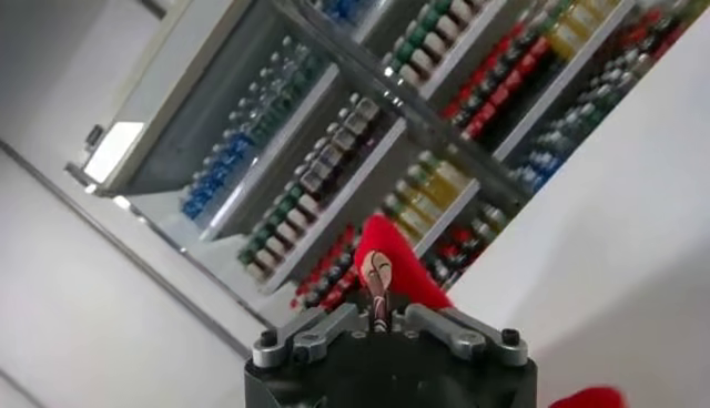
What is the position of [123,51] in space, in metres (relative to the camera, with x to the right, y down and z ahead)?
(-1.400, -0.955, 2.189)

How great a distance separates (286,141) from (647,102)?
1.204 meters

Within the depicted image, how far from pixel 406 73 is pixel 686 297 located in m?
1.256

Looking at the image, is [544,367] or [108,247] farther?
[108,247]

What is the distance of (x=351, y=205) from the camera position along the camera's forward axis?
5.646 ft

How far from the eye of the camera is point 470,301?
0.514m

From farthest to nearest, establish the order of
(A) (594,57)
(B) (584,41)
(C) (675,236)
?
(A) (594,57) > (B) (584,41) > (C) (675,236)

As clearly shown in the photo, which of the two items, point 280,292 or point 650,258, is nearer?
point 650,258

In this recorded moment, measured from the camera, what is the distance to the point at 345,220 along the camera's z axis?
5.682 ft

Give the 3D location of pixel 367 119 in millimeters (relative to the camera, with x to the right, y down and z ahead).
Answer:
(47, -348, 1406)

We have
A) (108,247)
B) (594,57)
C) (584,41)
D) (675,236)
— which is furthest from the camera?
(108,247)

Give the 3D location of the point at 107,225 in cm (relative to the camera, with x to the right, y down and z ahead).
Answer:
(-151.6, 9.6, 221.5)

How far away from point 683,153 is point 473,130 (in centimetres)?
101.6

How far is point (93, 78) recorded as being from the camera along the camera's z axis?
221.2cm

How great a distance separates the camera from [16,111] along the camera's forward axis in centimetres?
226.3

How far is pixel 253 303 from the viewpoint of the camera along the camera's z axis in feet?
4.640

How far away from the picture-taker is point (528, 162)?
4.817ft

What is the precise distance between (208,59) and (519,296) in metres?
1.391

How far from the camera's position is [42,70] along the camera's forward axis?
223.4 cm

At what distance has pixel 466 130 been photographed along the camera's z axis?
1.337m

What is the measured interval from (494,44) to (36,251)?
2801 mm

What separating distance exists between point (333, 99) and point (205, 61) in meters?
0.520

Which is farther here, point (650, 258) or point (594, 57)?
point (594, 57)
